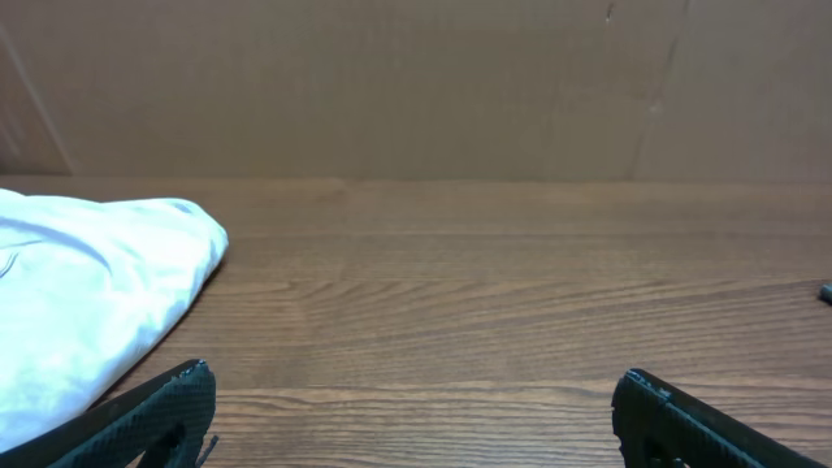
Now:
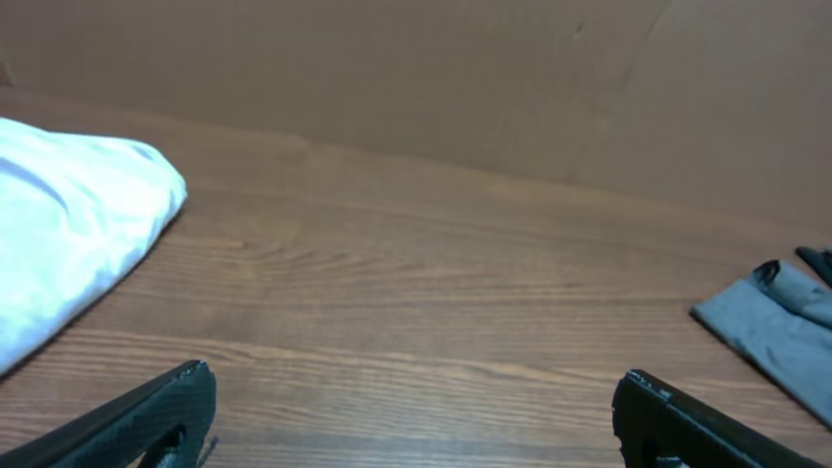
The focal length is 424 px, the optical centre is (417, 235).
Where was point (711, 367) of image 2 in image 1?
out of view
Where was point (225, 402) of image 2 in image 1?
[279, 457]
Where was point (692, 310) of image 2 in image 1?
[822, 293]
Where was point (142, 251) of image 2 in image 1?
[185, 304]
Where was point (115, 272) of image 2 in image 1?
[158, 327]
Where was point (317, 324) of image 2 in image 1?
[375, 358]
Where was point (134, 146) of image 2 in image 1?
[174, 203]
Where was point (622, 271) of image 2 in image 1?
[716, 260]
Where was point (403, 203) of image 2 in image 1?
[452, 224]
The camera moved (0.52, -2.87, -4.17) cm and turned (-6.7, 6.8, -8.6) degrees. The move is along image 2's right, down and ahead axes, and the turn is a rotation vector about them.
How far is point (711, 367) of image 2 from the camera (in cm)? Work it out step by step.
In image 1: out of view, so can't triangulate
Depth by eye ≈ 43.0 cm
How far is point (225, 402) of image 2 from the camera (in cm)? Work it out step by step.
In image 1: (279, 457)
Lens distortion: small
With the camera's turn undone = (279, 457) rotated by (6.7, -6.8, 8.6) degrees = (201, 380)
Parallax in x = 201 - 225 = -24 px
Pixels from centre = 201 - 417 = -216 px
Depth = (focal length × move right - pixels from centre × move ahead) / parallax = (424 × 0.52 - (-216) × (-4.17)) / (-24) = (220.48 - 900.72) / (-24) = -680.24 / (-24) = 28.3 cm
